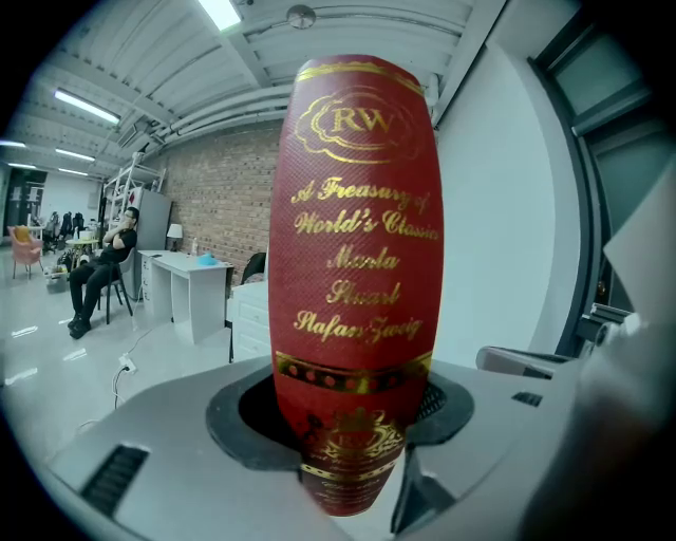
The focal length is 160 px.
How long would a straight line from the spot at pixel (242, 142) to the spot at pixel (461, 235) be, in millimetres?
About 2478 millimetres.

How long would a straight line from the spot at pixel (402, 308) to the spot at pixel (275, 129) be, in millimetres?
About 2300 millimetres.

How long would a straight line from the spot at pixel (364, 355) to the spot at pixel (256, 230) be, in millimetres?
About 1822 millimetres.

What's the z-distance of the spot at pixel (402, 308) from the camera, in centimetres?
About 5.5 centimetres.

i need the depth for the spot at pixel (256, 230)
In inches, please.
About 61.6 inches.

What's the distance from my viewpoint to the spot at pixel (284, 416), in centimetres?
About 6.7 centimetres.

